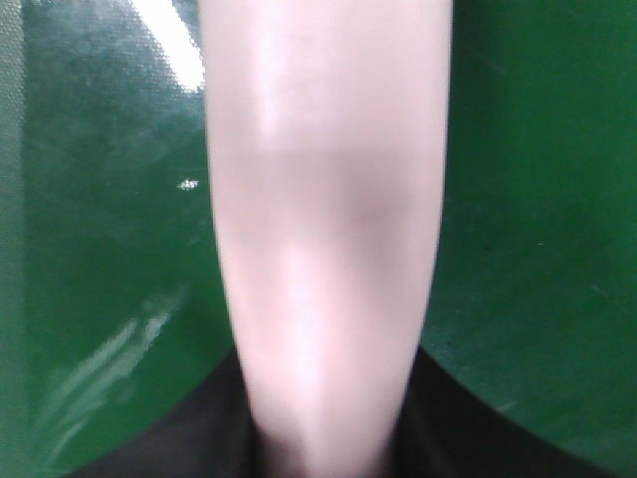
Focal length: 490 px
depth from camera for the spot at column 414, row 174
Measure in m. A rough figure will do. Digits only. Answer: 0.08
Distance from camera: which is greater, the spot at column 165, row 197 or the spot at column 246, row 341? Answer: spot at column 165, row 197
How far from the camera would you say the spot at column 265, row 452 is, in m? A rough figure will do. Digits only. Answer: 0.09
